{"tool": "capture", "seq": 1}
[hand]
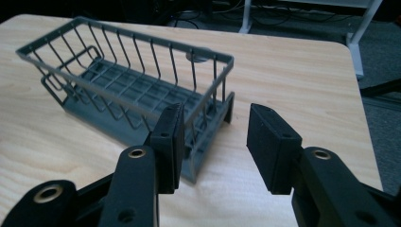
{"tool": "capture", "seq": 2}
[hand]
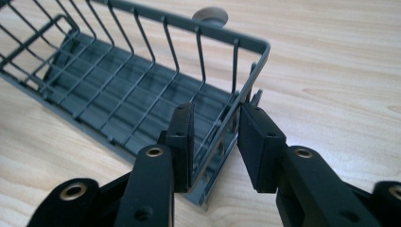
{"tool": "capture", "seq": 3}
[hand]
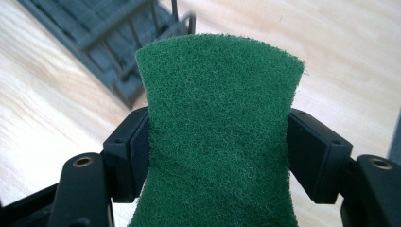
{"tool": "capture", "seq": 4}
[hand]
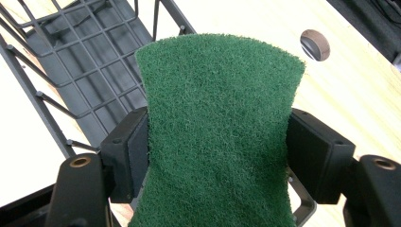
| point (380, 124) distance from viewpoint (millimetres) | 280 |
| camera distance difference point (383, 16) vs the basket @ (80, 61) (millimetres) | 1234 |
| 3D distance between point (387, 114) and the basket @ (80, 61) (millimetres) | 389 |
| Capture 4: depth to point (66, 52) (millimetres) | 183 |
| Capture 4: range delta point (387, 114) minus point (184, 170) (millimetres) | 208 |
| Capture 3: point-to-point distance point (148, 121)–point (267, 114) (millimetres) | 48 |
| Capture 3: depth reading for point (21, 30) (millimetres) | 228 |
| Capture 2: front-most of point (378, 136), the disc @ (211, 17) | point (378, 136) |
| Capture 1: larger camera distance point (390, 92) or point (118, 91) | point (390, 92) |
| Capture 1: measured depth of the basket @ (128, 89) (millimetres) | 291 |
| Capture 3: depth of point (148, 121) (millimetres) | 85 |
